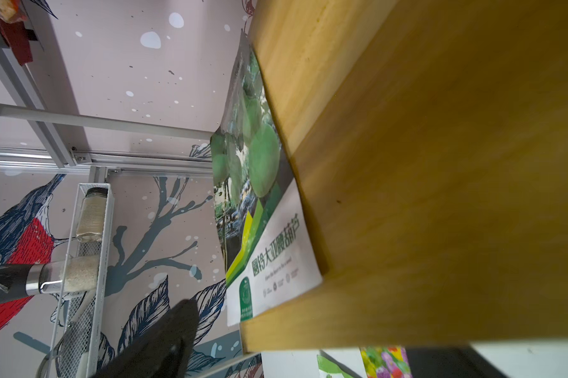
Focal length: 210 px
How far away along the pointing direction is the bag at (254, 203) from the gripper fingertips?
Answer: Around 6.1 centimeters to go.
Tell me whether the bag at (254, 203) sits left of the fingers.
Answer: Yes.
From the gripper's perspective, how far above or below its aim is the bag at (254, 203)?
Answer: Roughly 1.5 centimeters up.
